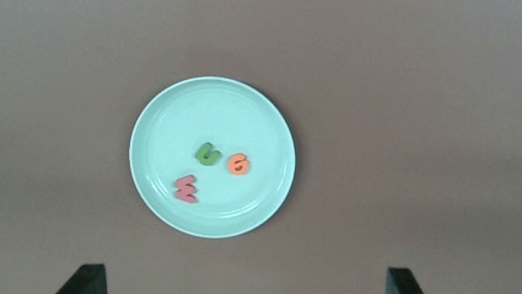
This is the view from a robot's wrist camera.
[request] camera to the blue plate at pixel (218, 112) distance pls
Report lengths in m. Just the number.
[reply] 0.578
[request] Can I get the width of the blue plate at pixel (218, 112)? Report lengths in m. Just the number.
[reply] 0.199
